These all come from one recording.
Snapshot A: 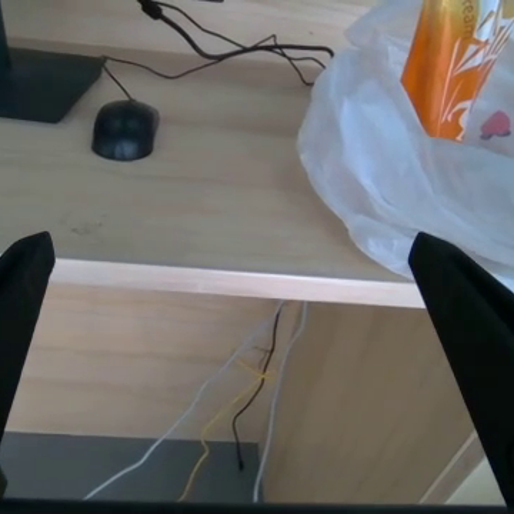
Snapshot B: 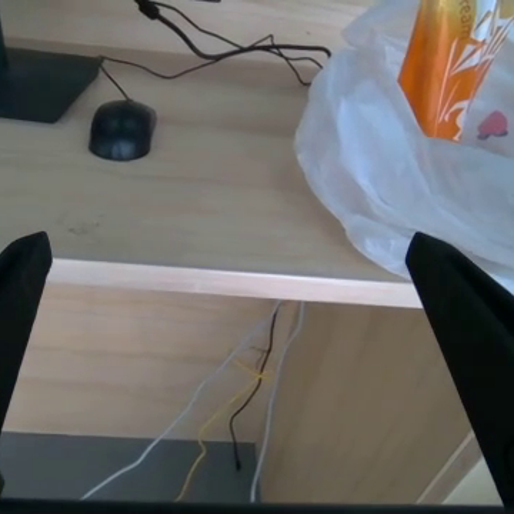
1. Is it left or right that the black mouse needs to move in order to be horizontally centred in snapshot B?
right
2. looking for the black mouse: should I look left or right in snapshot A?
left
